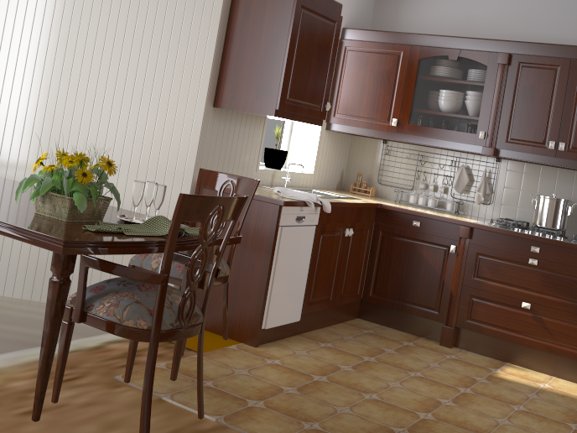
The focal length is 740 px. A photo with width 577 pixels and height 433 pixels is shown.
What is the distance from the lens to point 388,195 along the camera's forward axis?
572 cm

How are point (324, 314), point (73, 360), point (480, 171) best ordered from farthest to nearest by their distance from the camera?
point (480, 171)
point (324, 314)
point (73, 360)

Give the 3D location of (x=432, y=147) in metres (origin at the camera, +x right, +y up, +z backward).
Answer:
(1.03, 0.49, -5.27)

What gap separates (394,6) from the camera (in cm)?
567

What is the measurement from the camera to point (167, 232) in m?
2.56

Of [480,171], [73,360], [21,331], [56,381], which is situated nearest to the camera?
[56,381]

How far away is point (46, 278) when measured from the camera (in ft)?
14.4

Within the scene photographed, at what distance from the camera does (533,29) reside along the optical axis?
511 cm

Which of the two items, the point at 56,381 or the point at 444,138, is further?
the point at 444,138

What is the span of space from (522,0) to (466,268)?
198 centimetres

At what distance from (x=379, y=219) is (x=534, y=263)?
1.08 metres

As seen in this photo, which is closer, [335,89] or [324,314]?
[324,314]

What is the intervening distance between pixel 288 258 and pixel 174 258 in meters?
1.59

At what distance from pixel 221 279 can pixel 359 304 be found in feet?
6.85

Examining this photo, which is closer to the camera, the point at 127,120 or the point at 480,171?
the point at 127,120

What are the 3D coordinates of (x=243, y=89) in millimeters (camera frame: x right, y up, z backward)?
(-259, 729, -4223)

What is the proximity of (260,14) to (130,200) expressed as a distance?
1303 mm

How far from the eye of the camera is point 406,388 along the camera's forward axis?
3.86 meters

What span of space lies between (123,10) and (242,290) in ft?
5.70

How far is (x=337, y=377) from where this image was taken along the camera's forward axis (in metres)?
3.87

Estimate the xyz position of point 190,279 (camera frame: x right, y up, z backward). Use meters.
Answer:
(-0.31, -0.19, -2.39)

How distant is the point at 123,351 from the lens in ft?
12.4

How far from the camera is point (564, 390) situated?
4.30 meters
